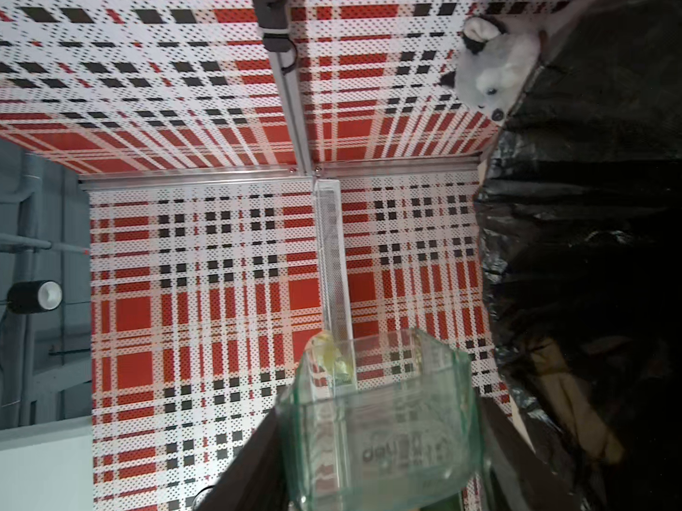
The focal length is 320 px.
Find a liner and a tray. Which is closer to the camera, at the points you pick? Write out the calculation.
Liner: at (658, 262), depth ~ 24.3 cm
Tray: at (381, 432), depth ~ 7.6 cm
Compare the depths: 7.6 < 24.3
Closer: tray
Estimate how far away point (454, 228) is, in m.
0.865
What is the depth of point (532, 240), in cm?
24.1
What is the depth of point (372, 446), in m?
0.075
